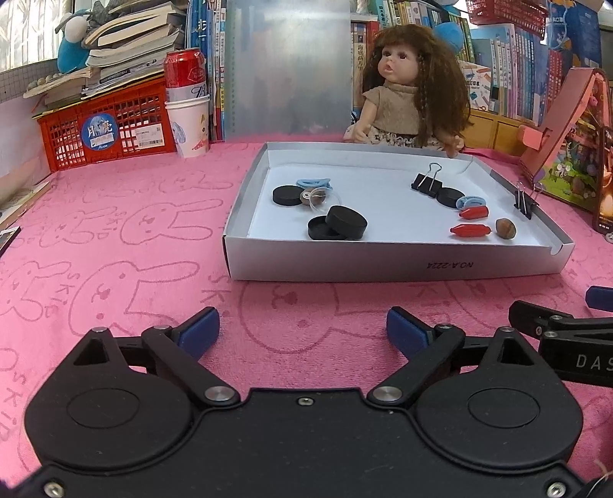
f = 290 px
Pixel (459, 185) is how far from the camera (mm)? That's 331 millimetres.
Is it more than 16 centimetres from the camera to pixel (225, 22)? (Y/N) Y.
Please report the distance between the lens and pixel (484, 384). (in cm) Roughly 5.5 centimetres from the viewpoint.
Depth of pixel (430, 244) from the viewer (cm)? Estimated at 16.7 centimetres.
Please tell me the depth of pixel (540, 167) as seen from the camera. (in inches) Roughly 13.0 inches from the viewpoint.
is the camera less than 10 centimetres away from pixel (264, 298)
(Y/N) N.
